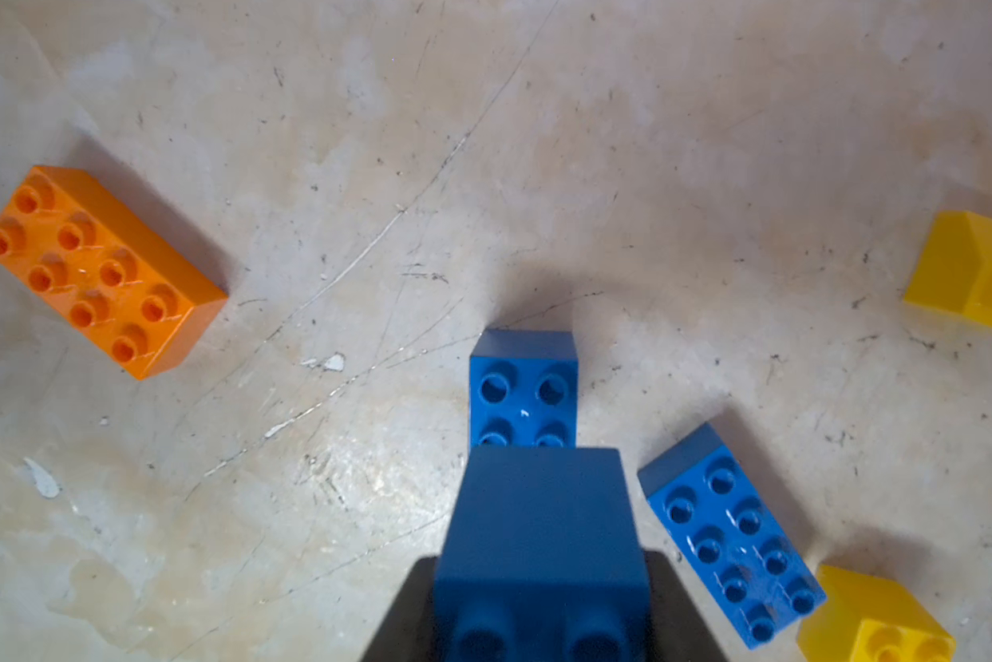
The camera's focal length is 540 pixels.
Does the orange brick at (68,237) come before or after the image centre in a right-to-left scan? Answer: after
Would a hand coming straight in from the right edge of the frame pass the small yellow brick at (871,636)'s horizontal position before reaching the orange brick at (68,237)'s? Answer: yes
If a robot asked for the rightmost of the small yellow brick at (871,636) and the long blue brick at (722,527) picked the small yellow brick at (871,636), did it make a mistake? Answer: no
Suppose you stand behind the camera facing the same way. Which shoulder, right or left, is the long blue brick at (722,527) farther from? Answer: left
